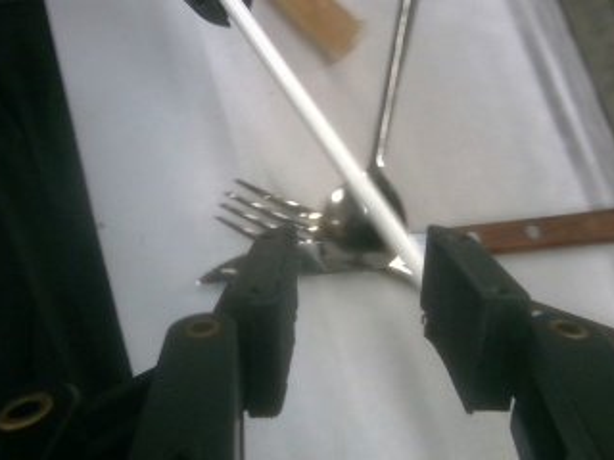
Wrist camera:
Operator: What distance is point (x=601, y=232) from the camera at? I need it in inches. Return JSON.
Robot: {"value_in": 7.1}
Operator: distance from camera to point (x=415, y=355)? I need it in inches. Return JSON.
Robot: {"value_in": 7.1}
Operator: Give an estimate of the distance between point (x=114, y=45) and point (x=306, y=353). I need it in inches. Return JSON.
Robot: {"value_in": 6.6}
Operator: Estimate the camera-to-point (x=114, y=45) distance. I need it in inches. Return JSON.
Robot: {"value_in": 7.9}
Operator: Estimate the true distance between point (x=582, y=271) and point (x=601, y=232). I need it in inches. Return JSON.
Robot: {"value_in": 0.8}
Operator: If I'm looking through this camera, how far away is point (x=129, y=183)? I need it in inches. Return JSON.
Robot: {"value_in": 7.4}
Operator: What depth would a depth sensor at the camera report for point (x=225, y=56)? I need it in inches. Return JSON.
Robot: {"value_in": 7.9}
